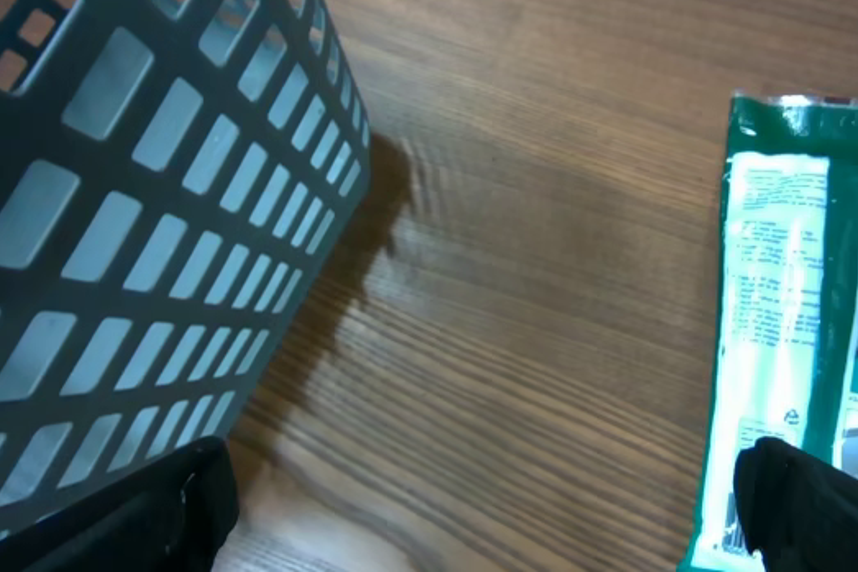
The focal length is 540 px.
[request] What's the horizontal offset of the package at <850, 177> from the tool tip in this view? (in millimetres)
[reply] Best guess: 204 mm right.
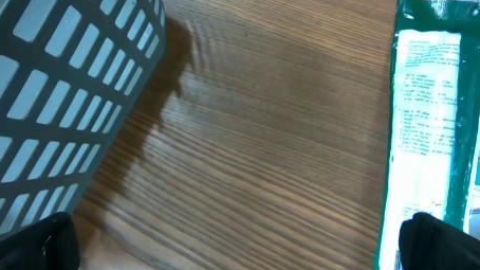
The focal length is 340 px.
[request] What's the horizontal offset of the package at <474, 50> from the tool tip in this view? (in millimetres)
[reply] Best guess: 204 mm right.
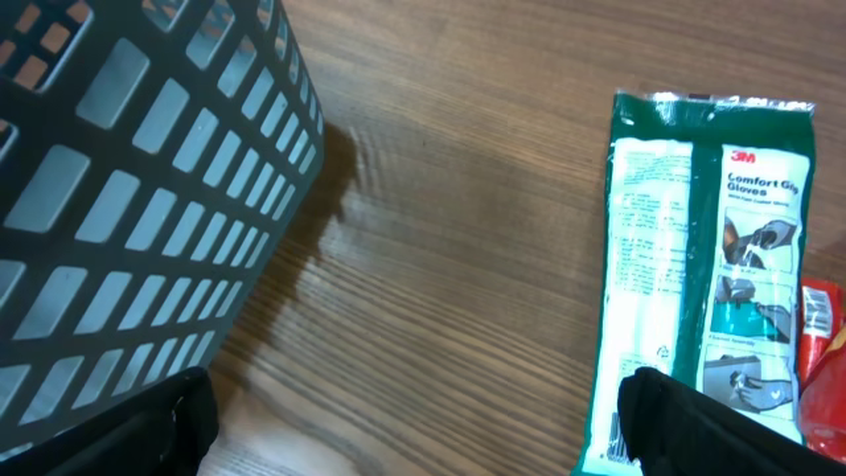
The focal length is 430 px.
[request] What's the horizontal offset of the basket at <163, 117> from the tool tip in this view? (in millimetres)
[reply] Best guess: 93 mm left.
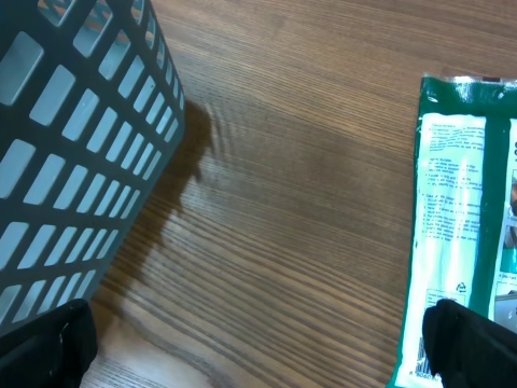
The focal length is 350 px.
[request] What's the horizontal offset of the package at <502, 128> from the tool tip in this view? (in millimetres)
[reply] Best guess: 207 mm right.
